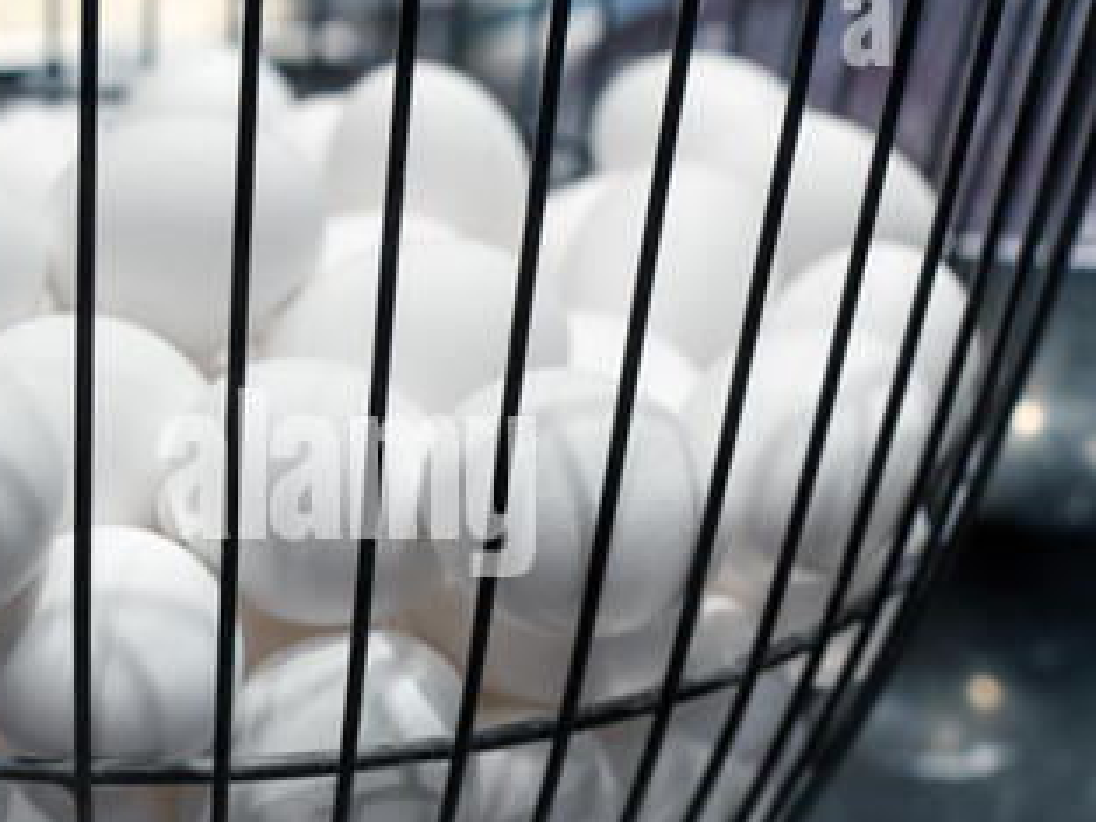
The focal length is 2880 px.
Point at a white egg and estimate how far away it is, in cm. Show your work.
Position in the image: (425, 320)
Endpoints: (278, 320), (565, 320)
Size in the image = 565 − 278 = 287 px
Real size ≈ 5.4 cm
Distance = focal length × real size / size in the image = 2880 × 5.4 / 287 = 54.2 cm
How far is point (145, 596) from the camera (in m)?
0.506
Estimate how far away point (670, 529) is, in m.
0.512
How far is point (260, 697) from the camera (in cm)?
52.8
